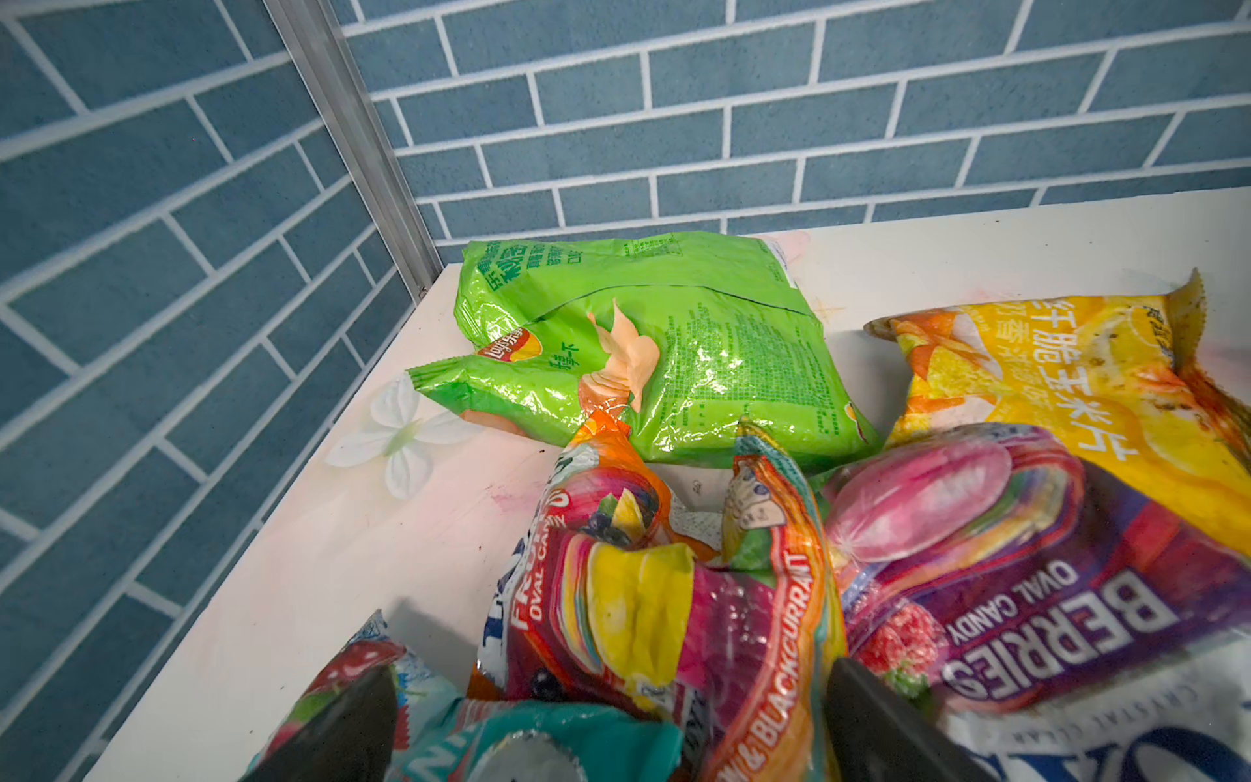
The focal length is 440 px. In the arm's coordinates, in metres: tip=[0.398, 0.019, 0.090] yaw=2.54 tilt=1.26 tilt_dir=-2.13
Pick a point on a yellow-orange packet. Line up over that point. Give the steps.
Yellow-orange packet: pixel (1088, 367)
Where the gripper would land: (612, 702)
Error right in the picture: about 0.197 m
Error up in the picture: about 0.109 m
Picture right, in the arm's axes = (cos(yaw), sin(yaw)) = (cos(2.54), sin(2.54)) = (-0.824, 0.566)
Picture up, in the arm's axes = (-sin(yaw), cos(yaw)) = (-0.566, -0.824)
Move = error right * picture right + error up * picture up = 0.197 * (-0.824, 0.566) + 0.109 * (-0.566, -0.824) = (-0.224, 0.022) m
Target = tip + move = (0.398, 0.019) + (-0.224, 0.022) = (0.174, 0.041) m
Length of the move = sqrt((-0.224)^2 + 0.022^2) = 0.225 m
Lined up to begin with (within 0.02 m)? 0.225 >= 0.02, so no
